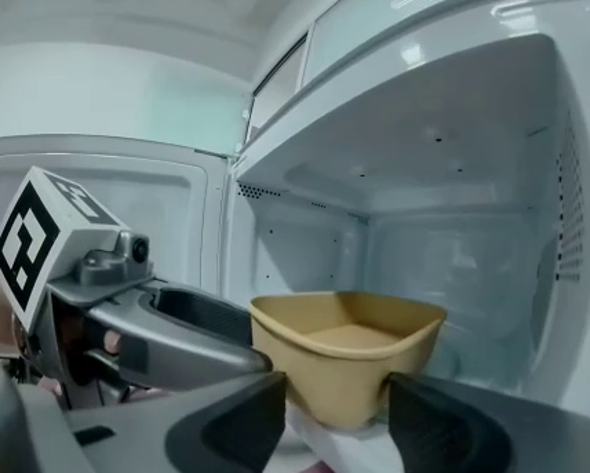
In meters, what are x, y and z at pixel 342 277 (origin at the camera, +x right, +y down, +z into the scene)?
(0.088, 0.077, 0.377)

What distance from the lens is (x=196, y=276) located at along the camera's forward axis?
241mm

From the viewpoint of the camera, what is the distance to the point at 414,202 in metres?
0.279

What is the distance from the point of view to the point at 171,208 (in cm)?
23.4

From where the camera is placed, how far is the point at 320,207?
13.16 inches

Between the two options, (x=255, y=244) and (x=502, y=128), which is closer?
(x=502, y=128)

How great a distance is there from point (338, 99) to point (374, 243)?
321 mm

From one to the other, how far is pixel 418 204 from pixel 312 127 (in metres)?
0.230

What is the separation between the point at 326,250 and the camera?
363mm

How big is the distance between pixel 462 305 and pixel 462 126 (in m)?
0.269

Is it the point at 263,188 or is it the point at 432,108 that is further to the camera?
the point at 263,188

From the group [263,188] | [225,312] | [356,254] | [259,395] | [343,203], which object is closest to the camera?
[259,395]

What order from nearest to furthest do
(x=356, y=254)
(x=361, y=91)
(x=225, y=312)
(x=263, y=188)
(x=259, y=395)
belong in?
(x=259, y=395) → (x=361, y=91) → (x=225, y=312) → (x=263, y=188) → (x=356, y=254)

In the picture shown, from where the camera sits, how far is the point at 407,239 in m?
0.332

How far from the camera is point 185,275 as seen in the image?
0.778 feet

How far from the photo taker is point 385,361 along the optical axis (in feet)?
0.260

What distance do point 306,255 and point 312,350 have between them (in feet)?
0.833

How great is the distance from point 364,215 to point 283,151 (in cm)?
26.1

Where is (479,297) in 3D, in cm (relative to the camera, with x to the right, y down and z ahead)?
(26.0, 7.9, 21.6)

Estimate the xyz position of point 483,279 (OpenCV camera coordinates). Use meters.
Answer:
(0.264, 0.052, 0.216)

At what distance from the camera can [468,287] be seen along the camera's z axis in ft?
0.765

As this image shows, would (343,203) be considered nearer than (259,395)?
No

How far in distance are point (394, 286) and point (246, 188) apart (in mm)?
295
